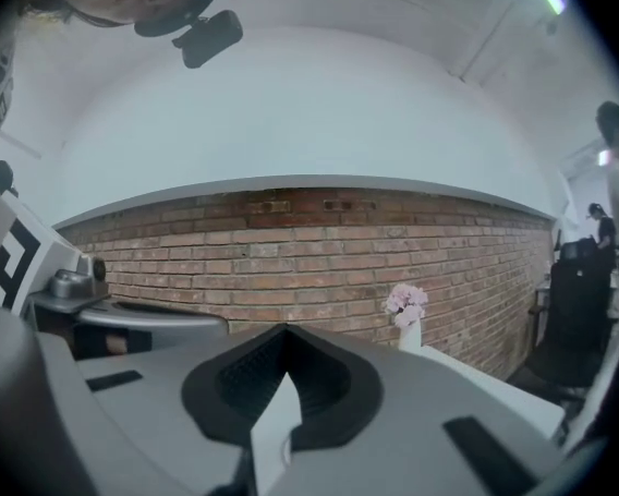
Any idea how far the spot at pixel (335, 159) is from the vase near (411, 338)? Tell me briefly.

Roughly 63.7 cm.

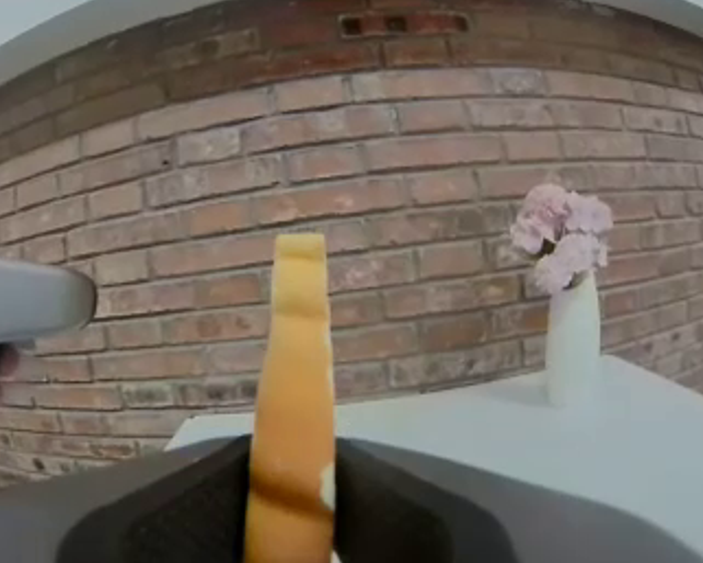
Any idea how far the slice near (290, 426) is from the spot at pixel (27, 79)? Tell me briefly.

Roughly 80.2 cm.

